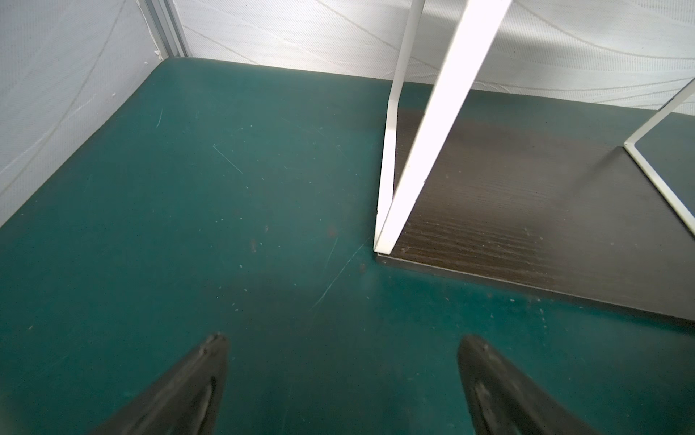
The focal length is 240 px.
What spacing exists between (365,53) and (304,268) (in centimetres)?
32.8

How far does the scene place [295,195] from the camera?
8.71 inches

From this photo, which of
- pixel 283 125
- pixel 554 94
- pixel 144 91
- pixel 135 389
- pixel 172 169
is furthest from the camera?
pixel 554 94

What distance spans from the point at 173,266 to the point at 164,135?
0.155m

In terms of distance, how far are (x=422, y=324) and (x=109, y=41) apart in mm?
442

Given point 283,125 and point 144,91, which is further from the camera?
point 144,91

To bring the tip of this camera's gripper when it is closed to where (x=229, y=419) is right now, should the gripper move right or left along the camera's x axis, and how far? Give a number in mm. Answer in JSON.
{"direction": "left", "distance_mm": 61}

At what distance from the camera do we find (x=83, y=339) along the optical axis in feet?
0.478

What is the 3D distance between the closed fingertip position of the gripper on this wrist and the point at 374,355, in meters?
0.068

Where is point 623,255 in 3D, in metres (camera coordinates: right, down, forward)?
(0.231, 0.035, 0.200)

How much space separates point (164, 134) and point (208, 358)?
0.845 ft

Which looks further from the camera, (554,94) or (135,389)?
(554,94)

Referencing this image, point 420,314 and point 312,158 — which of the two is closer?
point 420,314

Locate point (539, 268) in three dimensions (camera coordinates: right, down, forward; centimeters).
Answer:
(15.1, 4.1, 18.7)

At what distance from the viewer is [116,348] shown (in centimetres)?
14.4

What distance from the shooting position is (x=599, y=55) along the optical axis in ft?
1.156

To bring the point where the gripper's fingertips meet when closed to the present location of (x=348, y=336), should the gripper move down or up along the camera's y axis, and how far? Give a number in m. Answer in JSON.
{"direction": "down", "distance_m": 0.025}

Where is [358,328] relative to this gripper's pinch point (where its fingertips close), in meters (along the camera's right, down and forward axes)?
(0.010, 0.022, 0.064)

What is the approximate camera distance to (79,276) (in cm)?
16.7

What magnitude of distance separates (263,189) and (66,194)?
0.163 meters

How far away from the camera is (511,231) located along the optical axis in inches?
8.12

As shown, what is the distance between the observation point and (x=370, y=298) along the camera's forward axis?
0.562 feet

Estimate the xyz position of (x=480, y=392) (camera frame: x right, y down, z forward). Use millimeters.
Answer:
(47, 58, 84)

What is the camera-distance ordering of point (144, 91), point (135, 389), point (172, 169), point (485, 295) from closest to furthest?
point (135, 389), point (485, 295), point (172, 169), point (144, 91)

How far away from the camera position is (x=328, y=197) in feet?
0.729

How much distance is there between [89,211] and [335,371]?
22.7 centimetres

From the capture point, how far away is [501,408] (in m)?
0.073
